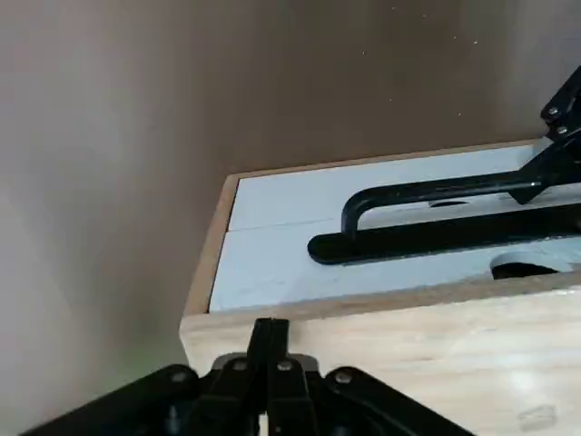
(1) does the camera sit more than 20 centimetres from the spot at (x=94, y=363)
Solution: yes
